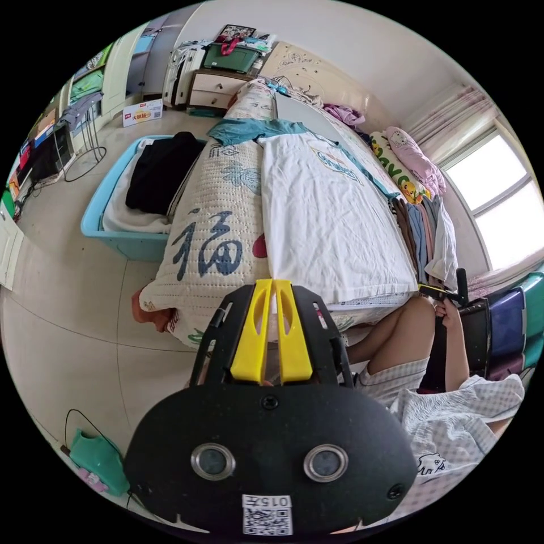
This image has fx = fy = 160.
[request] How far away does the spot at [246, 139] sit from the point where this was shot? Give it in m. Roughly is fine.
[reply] 0.34 metres
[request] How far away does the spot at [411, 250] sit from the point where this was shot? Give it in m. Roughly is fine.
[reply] 0.59 metres
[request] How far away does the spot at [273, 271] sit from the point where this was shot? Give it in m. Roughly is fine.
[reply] 0.23 metres
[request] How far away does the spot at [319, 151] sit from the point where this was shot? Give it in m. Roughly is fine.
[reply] 0.49 metres
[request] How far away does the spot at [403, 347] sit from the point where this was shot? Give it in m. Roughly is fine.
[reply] 0.45 metres
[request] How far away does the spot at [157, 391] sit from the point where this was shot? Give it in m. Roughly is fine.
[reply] 0.50 metres
